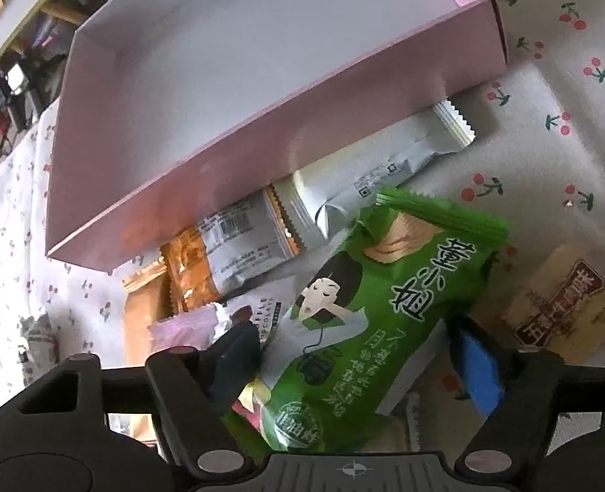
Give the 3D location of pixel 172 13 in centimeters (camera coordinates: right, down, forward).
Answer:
(-10.6, -17.9, 31.4)

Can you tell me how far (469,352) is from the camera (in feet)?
0.363

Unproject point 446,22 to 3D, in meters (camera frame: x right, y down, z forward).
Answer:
(0.050, -0.079, 0.142)

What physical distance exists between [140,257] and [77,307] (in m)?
0.077

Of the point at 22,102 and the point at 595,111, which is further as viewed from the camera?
the point at 22,102

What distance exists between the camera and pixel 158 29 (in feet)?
1.040

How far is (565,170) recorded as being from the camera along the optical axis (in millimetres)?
160

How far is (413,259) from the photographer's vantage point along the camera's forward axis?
0.144 m

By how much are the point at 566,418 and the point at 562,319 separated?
36 millimetres

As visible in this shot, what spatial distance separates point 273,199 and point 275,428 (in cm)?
12.1

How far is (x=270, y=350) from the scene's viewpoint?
0.481 feet

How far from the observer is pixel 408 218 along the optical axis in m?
0.156

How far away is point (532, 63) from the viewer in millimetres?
174

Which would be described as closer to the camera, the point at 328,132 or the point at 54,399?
the point at 54,399

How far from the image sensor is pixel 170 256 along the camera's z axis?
0.244m

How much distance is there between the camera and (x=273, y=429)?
132 millimetres

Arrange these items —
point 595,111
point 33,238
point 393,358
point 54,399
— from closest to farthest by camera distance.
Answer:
1. point 54,399
2. point 393,358
3. point 595,111
4. point 33,238

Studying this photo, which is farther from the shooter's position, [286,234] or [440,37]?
[286,234]

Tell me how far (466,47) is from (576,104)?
0.055 m

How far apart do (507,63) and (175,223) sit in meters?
0.180

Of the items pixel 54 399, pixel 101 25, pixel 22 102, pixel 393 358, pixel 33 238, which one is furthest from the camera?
pixel 22 102

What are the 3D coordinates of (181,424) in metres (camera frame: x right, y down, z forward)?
(-0.021, 0.030, 0.070)

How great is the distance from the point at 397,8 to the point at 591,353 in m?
0.192
